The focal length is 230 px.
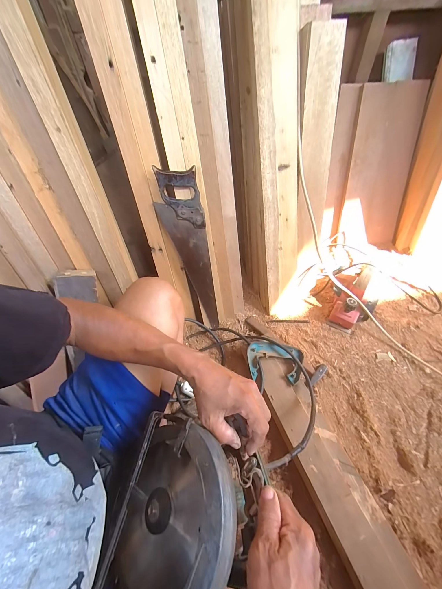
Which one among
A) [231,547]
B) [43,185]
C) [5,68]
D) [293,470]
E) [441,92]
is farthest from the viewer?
[441,92]

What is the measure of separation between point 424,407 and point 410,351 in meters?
0.165

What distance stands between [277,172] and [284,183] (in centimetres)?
3.9

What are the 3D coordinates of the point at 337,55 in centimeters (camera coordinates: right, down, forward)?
(28.7, -58.8, 56.8)

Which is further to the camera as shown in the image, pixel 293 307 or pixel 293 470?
pixel 293 307

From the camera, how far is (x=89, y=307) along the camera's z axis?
1.215 feet

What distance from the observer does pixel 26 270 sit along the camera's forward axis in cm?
49.5

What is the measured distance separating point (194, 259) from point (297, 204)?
0.350 metres

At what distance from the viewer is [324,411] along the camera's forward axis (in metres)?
0.625

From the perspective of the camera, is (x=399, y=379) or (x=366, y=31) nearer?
(x=399, y=379)

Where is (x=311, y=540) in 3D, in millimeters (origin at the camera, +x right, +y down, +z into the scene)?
(98, 266, 250)

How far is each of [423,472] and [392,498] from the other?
111mm

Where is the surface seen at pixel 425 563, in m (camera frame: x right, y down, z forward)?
(0.402, 0.527, 0.453)

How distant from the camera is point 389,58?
34.72 inches

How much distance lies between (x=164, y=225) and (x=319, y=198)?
18.61 inches

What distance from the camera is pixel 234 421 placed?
37.4 centimetres

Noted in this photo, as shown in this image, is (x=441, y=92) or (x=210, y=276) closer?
(x=210, y=276)

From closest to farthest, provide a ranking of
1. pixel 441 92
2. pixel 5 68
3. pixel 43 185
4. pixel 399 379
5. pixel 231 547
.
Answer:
pixel 231 547
pixel 5 68
pixel 43 185
pixel 399 379
pixel 441 92

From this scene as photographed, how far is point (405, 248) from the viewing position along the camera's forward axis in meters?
0.937

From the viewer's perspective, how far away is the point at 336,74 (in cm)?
58.5

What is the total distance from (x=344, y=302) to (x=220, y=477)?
660 millimetres

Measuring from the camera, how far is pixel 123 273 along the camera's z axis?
0.570m

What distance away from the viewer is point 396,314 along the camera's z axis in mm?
793
